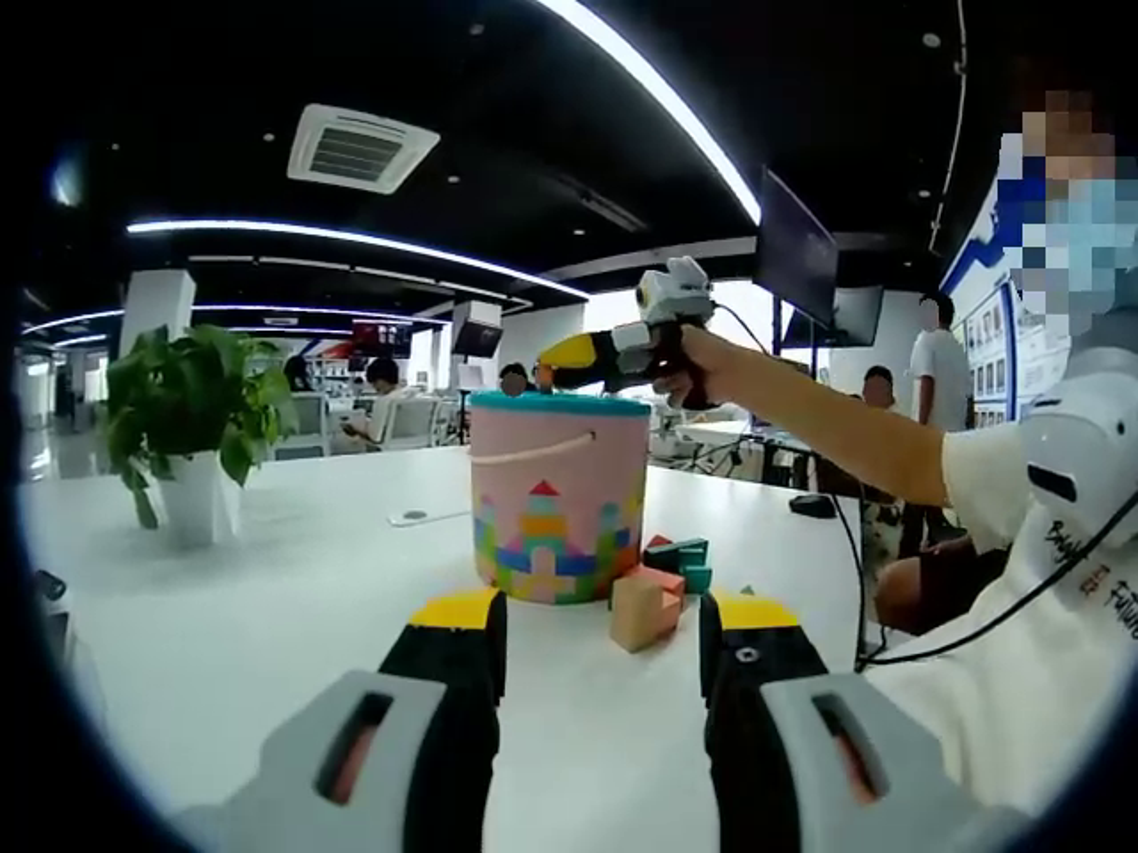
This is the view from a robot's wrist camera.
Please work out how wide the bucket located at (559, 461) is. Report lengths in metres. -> 0.171m
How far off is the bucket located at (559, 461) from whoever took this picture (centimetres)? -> 32.6cm
